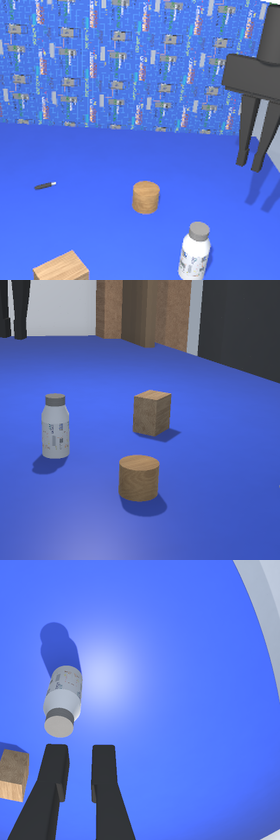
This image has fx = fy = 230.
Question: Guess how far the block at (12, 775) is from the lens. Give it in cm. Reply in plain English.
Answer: Somewhere near 31.6 centimetres.

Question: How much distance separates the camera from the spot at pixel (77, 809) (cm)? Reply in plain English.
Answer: The spot at pixel (77, 809) sits about 49.9 centimetres away.

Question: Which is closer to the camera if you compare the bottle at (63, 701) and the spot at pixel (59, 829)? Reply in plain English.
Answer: The bottle at (63, 701) is closest.

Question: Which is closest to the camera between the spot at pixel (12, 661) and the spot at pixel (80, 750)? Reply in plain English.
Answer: It looks like the spot at pixel (12, 661) is nearer.

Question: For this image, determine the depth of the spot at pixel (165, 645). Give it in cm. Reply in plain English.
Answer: Somewhere near 29.2 centimetres.

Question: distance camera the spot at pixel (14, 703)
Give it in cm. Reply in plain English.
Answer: Roughly 30.1 centimetres.

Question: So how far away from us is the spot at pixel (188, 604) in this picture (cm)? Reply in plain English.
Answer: Roughly 26.4 centimetres.

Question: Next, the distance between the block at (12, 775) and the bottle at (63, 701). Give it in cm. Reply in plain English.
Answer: The distance is about 19.5 centimetres.

